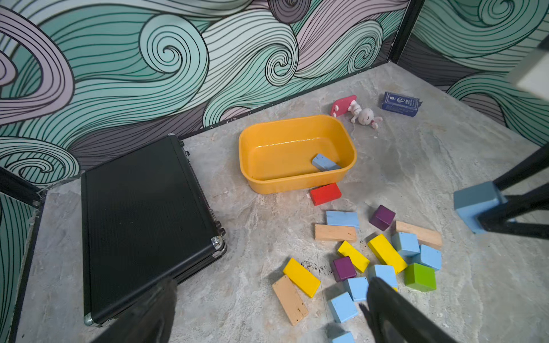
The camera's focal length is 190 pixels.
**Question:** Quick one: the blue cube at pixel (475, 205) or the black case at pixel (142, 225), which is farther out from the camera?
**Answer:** black case

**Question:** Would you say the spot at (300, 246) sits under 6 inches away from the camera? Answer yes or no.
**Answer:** no

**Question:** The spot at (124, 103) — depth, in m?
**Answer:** 0.46

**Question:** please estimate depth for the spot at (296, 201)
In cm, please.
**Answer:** 42

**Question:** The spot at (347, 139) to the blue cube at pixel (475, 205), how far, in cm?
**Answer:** 27

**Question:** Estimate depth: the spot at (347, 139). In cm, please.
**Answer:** 42

